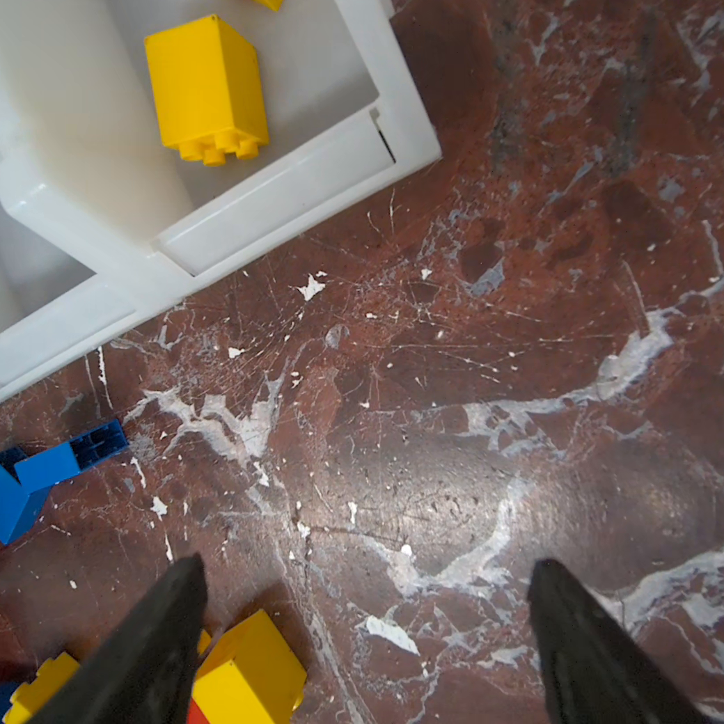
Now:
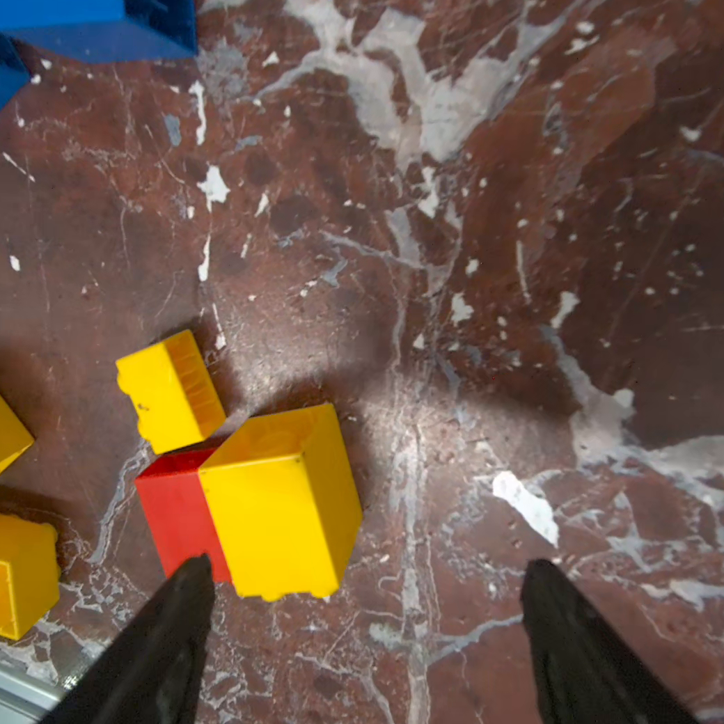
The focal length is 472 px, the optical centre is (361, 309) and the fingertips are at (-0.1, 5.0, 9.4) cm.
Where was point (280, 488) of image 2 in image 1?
[229, 683]
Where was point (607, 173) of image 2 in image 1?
[338, 436]
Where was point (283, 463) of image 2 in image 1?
[226, 666]
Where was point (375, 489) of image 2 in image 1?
[307, 654]
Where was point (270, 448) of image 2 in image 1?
[222, 658]
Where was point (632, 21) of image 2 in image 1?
[313, 365]
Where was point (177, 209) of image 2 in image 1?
[145, 525]
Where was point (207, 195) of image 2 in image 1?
[157, 513]
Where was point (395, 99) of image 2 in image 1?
[226, 434]
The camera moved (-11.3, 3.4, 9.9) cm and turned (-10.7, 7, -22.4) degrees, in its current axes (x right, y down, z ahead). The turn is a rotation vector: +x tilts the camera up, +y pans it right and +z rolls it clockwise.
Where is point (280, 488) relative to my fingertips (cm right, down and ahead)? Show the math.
Match in image 1: (229, 683)
Lens distortion: small
With the camera's turn undone = (229, 683) rotated by (10.7, -7, 22.4) degrees = (72, 493)
Disparity in x = 72 - 280 = -208 px
Pixels from centre = 72 - 361 = -289 px
Depth = (focal length * move right - pixels from centre * move ahead) / disparity = (472 * (-11.3) - (-289) * 9.9) / (-208) = (-5333.6 - (-2861.1)) / (-208) = -2472.5 / (-208) = 11.9 cm
Right of the camera ≈ -2.0 cm
Down from the camera ≈ 4.2 cm
Offset = (right, down, depth) - fingertips = (-2.0, 4.2, 11.9) - (-0.1, 5.0, 9.4) = (-1.9, -0.8, 2.5) cm
Between the fingers? no
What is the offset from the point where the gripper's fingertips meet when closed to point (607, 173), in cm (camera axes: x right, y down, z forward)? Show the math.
Match in image 1: (338, 436)
Lens distortion: small
With the camera's turn undone = (338, 436) rotated by (10.7, -7, 22.4) degrees = (253, 319)
Disparity in x = 253 - 607 = -354 px
Pixels from centre = 253 - 361 = -108 px
Depth = (focal length * move right - pixels from centre * move ahead) / disparity = (472 * (-11.3) - (-108) * 9.9) / (-354) = (-5333.6 - (-1069.2)) / (-354) = -4264.4 / (-354) = 12.0 cm
Right of the camera ≈ 6.3 cm
Down from the camera ≈ -3.3 cm
Offset = (right, down, depth) - fingertips = (6.3, -3.3, 12.0) - (-0.1, 5.0, 9.4) = (6.4, -8.3, 2.6) cm
Between the fingers? no
